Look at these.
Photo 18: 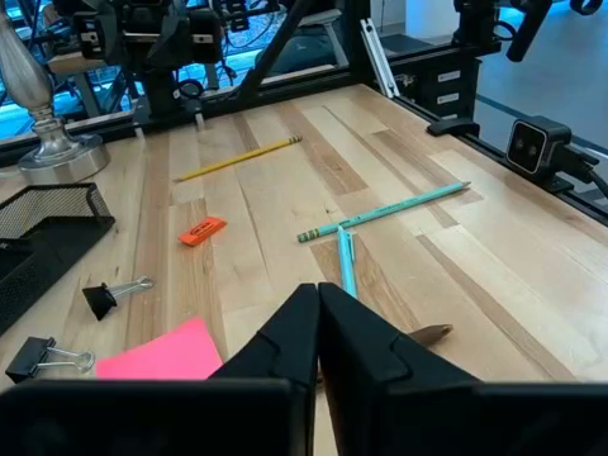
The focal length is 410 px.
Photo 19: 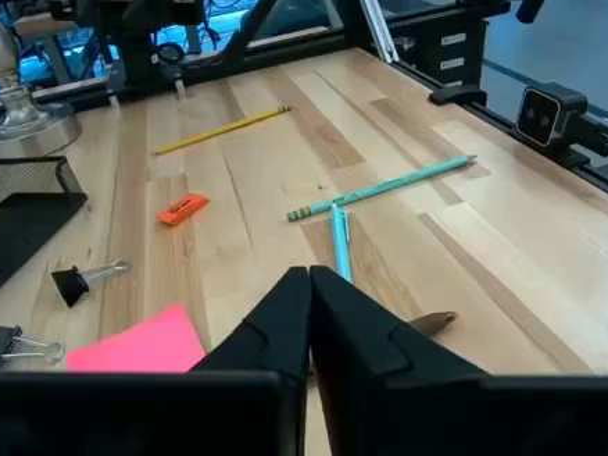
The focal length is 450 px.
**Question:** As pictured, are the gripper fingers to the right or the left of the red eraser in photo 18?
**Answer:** right

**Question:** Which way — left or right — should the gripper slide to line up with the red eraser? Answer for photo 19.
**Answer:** left

